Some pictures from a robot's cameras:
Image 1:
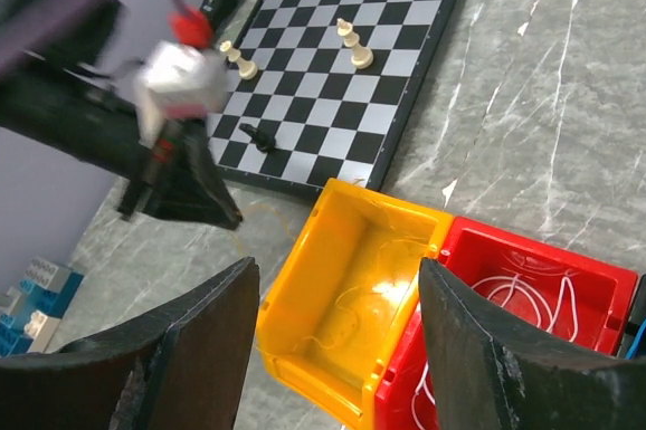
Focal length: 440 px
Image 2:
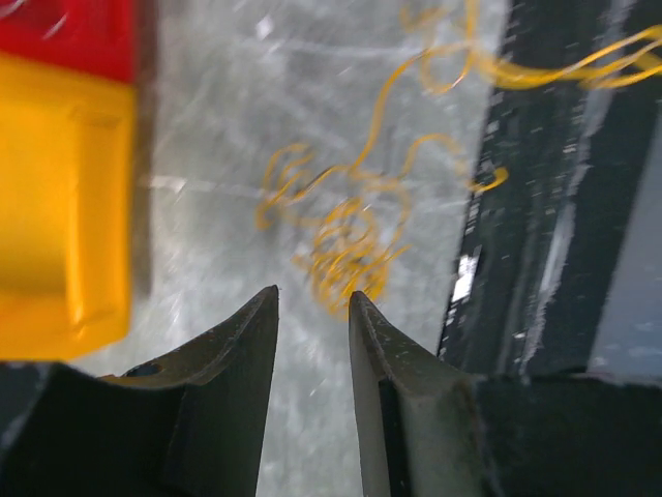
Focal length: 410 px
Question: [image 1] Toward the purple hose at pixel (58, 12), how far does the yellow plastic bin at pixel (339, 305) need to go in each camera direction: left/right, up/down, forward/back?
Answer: 18.3 centimeters to the left, 22.2 centimeters up and 13.2 centimeters back.

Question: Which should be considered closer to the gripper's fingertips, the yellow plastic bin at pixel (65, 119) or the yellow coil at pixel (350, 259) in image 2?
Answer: The yellow coil.

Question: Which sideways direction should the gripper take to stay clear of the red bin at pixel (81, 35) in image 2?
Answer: Right.

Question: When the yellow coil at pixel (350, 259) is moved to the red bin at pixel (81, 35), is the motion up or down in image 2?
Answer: Up.

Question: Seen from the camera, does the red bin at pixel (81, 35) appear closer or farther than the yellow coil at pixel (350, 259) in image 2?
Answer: Closer.

